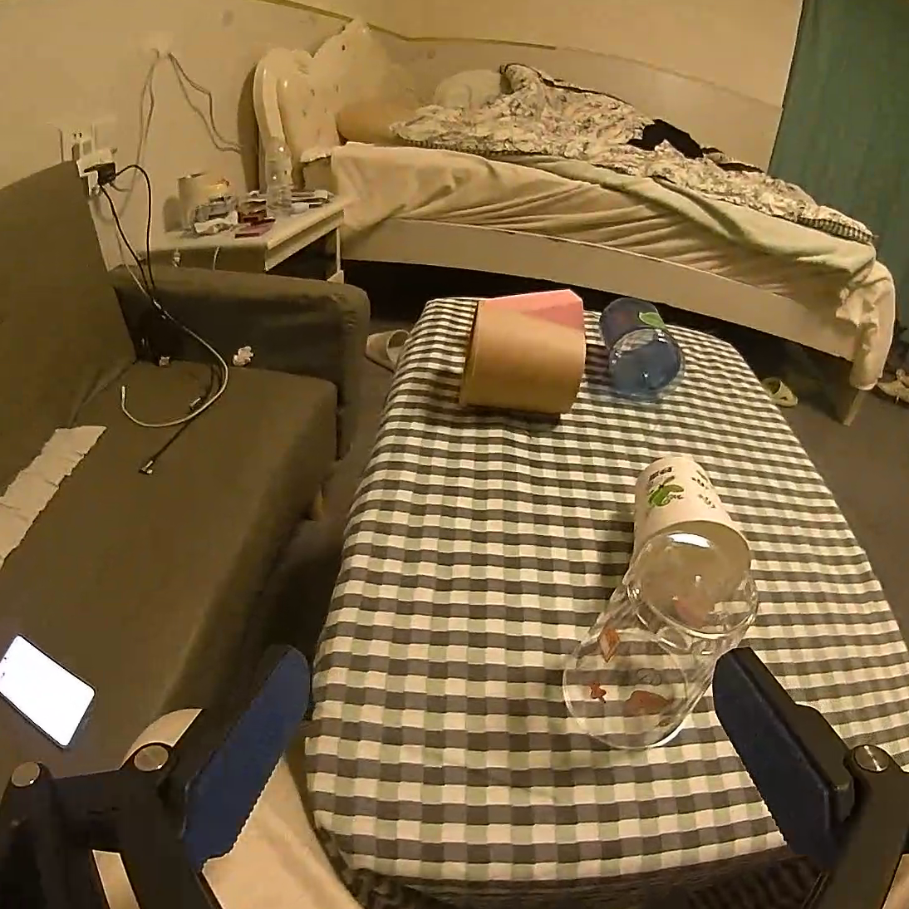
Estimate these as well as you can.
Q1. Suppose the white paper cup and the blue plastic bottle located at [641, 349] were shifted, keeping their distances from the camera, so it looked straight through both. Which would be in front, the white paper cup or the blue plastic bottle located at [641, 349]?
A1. The white paper cup.

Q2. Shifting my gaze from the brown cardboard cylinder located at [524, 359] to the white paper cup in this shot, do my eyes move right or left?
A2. Right.

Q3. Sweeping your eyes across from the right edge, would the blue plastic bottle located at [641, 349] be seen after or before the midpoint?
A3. Before.

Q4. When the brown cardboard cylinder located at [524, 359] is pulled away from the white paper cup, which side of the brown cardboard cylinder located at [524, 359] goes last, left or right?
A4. Right.

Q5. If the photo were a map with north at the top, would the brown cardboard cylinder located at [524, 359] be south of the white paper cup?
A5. No.

